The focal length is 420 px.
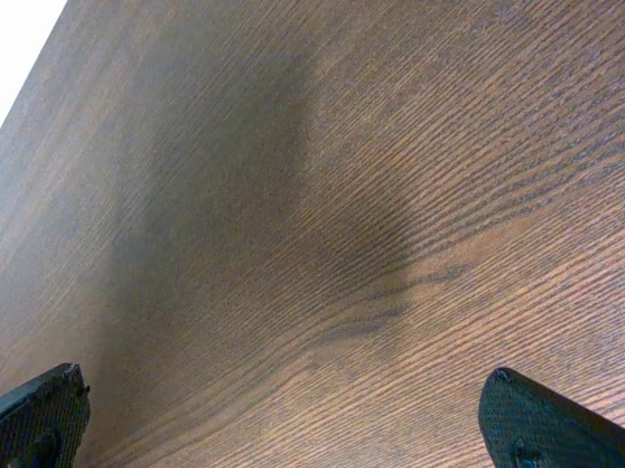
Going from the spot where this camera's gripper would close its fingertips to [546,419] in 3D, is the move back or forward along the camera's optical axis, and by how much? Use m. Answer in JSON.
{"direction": "back", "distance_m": 0.019}

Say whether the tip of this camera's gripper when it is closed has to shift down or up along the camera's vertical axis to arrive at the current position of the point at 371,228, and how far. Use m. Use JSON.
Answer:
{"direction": "up", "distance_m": 0.038}

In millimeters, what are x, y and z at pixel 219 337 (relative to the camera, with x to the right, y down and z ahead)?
(-63, 70, 281)

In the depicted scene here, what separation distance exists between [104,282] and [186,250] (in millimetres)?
104

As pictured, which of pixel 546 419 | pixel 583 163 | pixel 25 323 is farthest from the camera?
pixel 25 323

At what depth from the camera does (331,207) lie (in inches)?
9.50

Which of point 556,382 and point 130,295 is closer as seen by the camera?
point 556,382

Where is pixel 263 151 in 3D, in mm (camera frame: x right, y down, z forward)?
(-31, -53, 268)

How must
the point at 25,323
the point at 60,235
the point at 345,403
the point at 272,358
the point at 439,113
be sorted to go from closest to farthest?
the point at 439,113 < the point at 345,403 < the point at 272,358 < the point at 60,235 < the point at 25,323

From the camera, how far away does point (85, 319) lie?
1.195ft

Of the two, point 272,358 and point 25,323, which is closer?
point 272,358

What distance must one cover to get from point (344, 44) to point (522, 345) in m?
0.180

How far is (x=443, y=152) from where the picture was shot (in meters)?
0.211

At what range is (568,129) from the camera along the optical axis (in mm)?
185

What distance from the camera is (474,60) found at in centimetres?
20.5

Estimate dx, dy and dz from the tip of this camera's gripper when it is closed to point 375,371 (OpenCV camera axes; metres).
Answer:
(0.039, 0.038, 0.130)

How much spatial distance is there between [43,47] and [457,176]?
17.52 inches

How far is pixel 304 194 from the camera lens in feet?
0.823

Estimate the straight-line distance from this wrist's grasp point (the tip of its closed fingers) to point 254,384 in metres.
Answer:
0.183

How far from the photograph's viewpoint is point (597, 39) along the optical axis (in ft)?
0.593

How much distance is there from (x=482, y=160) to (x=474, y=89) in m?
0.035

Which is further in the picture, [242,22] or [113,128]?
[113,128]

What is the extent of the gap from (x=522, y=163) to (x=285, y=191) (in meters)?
0.127

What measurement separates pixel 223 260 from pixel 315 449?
12.9 centimetres

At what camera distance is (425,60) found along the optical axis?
0.712ft

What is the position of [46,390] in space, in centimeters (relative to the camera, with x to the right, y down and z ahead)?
(-5.0, 3.0, 7.6)

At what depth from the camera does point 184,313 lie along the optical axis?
11.75 inches
